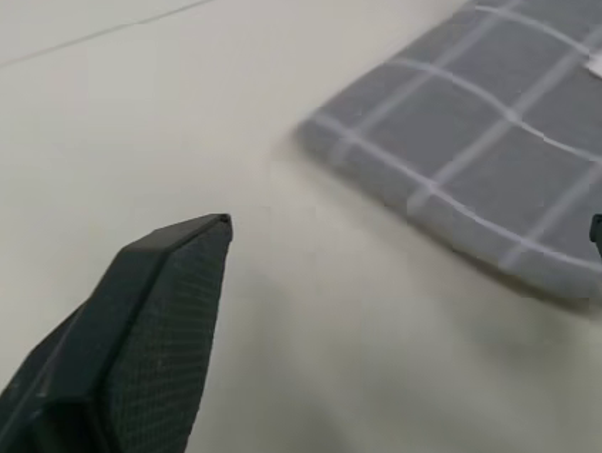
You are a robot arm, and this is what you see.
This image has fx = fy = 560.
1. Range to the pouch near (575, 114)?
179 millimeters
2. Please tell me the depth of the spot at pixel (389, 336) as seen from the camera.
138 millimeters
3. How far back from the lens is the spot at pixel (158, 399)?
73 millimeters
